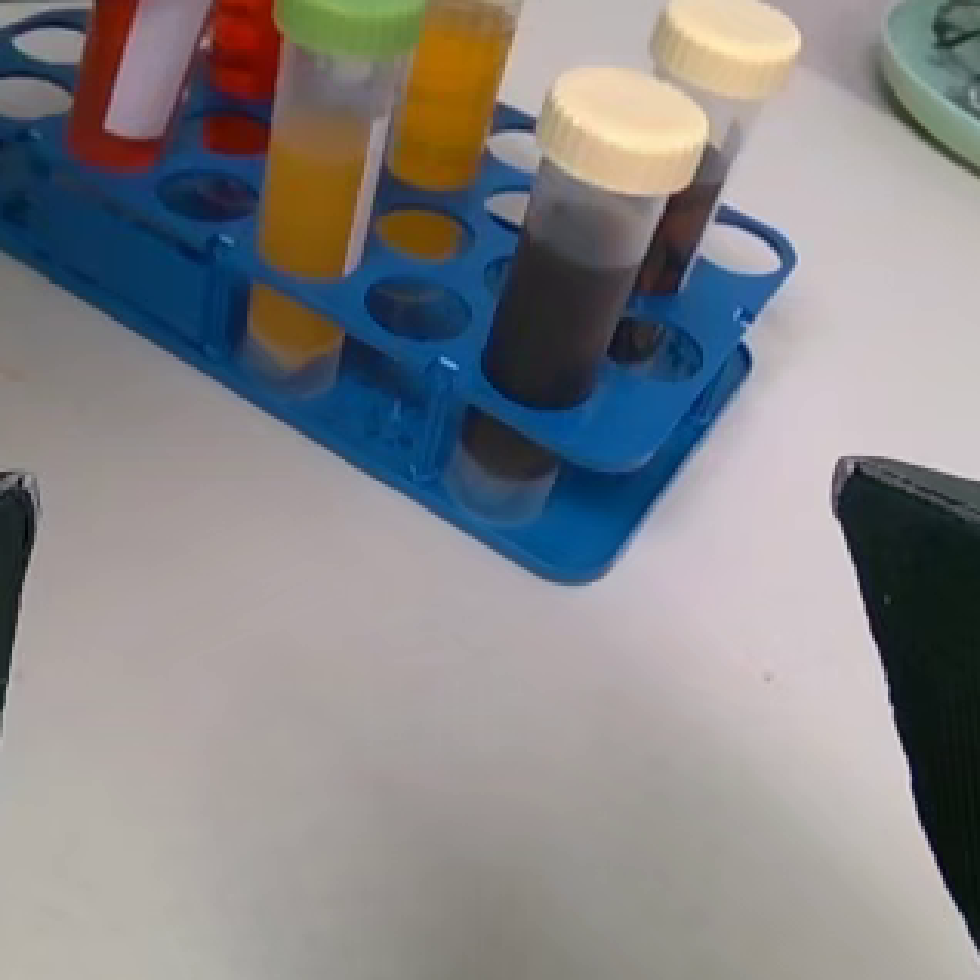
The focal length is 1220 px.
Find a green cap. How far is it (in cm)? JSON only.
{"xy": [340, 1], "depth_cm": 27.1}
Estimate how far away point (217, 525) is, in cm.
30.4
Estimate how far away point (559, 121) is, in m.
0.258
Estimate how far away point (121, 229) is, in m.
0.337
